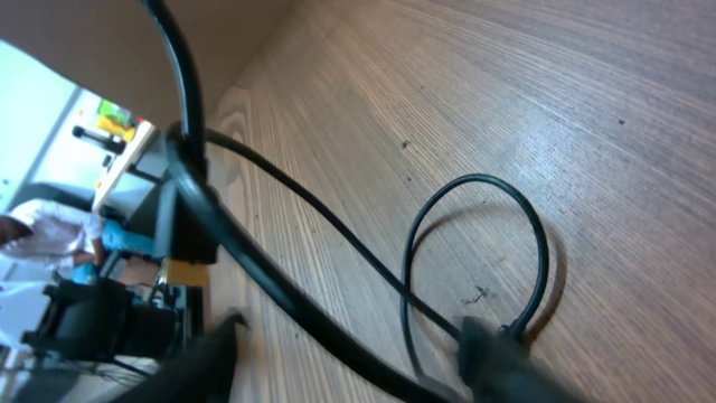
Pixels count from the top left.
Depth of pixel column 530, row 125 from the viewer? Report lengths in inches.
Approx. 11 inches
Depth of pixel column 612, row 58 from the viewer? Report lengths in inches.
Approx. 10 inches
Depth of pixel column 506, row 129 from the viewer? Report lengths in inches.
Approx. 11 inches
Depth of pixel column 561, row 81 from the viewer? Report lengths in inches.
Approx. 11 inches
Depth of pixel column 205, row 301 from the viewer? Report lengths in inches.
Approx. 20 inches
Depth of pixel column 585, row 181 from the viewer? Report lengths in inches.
Approx. 9 inches
